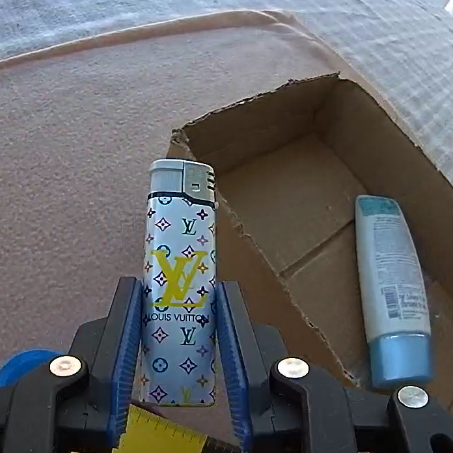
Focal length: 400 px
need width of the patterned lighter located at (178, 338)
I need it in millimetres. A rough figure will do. around 21 mm
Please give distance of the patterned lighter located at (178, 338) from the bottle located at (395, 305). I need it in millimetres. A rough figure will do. around 166 mm
